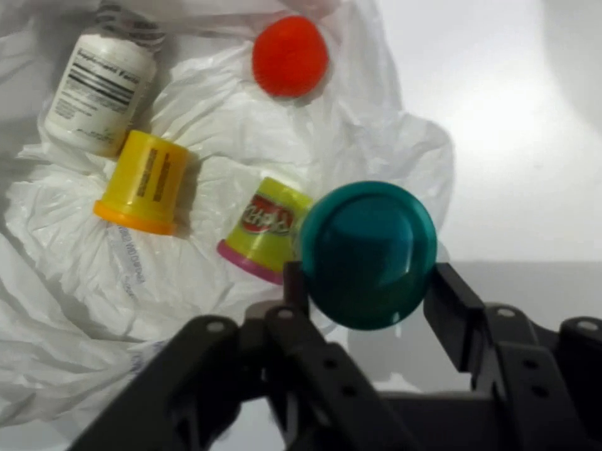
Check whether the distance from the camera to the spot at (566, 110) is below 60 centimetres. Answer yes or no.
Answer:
Yes.
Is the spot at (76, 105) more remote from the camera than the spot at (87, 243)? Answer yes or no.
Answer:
No.
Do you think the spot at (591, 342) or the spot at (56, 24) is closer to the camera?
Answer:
The spot at (591, 342).
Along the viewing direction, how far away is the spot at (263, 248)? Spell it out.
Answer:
Twenty-seven centimetres.
